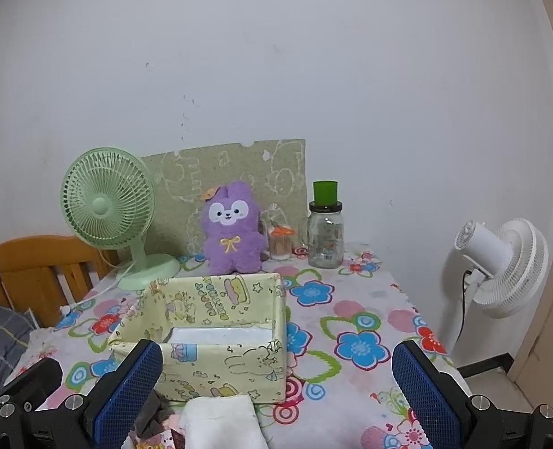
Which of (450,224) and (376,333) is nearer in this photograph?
(376,333)

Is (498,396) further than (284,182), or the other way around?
(498,396)

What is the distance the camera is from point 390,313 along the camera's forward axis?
0.424 meters

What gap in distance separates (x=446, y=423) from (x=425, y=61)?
83.4cm

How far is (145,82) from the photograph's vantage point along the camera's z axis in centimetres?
60.7

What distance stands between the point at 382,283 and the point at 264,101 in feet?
1.638

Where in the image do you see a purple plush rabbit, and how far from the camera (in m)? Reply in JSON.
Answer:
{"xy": [232, 230], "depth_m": 0.602}

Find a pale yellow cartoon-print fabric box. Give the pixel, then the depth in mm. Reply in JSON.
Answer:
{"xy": [229, 367], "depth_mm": 246}

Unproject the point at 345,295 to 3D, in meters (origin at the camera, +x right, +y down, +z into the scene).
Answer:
(0.129, 0.129, 0.492)

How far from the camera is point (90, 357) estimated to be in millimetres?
343

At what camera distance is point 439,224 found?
2.376ft

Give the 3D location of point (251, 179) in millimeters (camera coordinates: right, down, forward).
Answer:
(-61, -113, 692)

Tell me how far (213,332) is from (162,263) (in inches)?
12.77

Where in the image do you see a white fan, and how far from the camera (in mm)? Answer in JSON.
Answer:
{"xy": [500, 266], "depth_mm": 543}

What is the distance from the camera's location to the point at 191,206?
2.318 feet

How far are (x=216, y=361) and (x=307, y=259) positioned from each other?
438mm

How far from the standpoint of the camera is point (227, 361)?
24.3 centimetres

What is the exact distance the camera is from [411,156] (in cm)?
67.3

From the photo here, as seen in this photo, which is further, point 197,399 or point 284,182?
point 284,182

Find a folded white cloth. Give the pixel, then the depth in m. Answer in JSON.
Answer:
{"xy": [225, 433], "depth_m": 0.194}

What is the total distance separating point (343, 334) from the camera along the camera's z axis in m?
0.386
